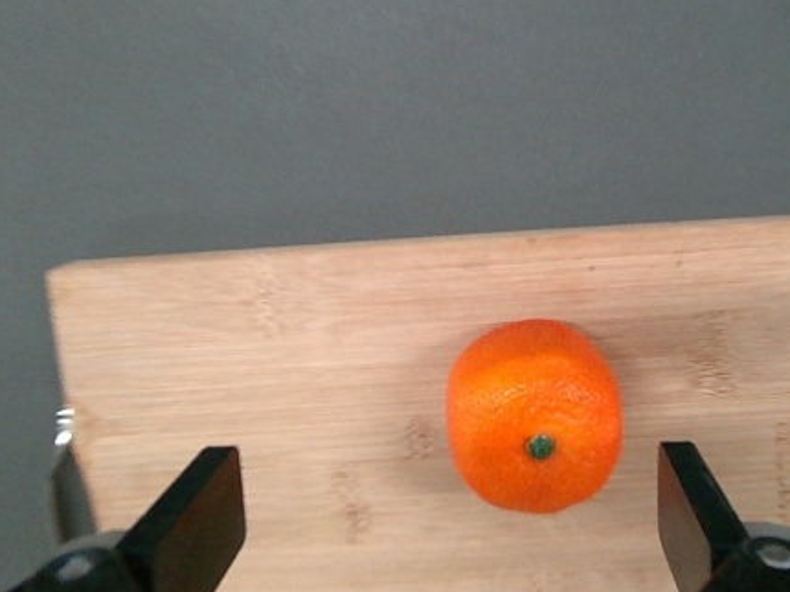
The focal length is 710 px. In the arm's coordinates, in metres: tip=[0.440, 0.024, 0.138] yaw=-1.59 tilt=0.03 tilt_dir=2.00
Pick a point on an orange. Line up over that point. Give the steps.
Orange: pixel (535, 405)
Spot straight below the gripper: (474, 375)
Gap right in the picture ≈ 0.020 m
Gap up in the picture ≈ -0.008 m
Picture right, in the arm's axes = (cos(yaw), sin(yaw)) = (cos(-1.59), sin(-1.59)) = (-0.019, -1.000)
Picture up, in the arm's axes = (-sin(yaw), cos(yaw)) = (1.000, -0.019)
Move = gap right × picture right + gap up × picture up = 0.020 × (-0.019, -1.000) + (-0.008) × (1.000, -0.019) = (-0.008, -0.020) m
Target = tip + move = (0.440, 0.024) + (-0.008, -0.020) = (0.432, 0.004) m
Distance to move = √((-0.008)² + (-0.020)²) = 0.022 m
Already lined up (within 0.02 m)? 0.022 ≥ 0.02, so no
